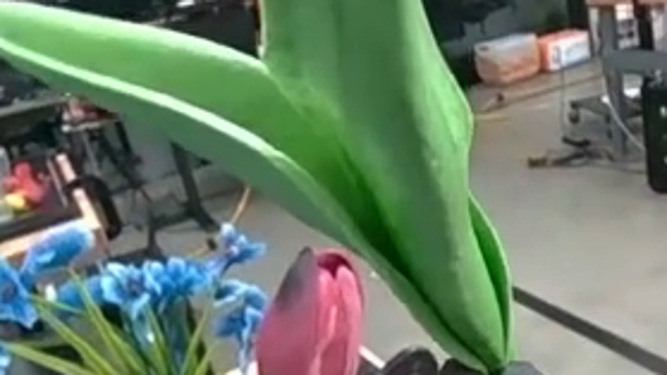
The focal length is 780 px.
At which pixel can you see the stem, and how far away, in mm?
[476, 333], 104 mm

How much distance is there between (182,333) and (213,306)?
2.7cm

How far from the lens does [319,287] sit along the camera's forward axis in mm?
227

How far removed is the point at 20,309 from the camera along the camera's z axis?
413 millimetres

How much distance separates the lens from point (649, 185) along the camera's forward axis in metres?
3.561

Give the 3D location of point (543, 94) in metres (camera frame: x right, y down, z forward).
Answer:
(1.580, -0.695, 5.760)

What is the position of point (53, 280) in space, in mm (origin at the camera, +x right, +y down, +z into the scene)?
(-141, 49, 414)

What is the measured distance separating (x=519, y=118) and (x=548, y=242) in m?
2.209

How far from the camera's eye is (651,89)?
3335mm

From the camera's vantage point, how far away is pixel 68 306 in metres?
0.426

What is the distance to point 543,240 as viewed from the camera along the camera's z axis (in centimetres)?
327.3

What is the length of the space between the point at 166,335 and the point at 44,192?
1.624m

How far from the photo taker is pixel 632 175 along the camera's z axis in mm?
3794

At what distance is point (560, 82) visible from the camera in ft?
19.052
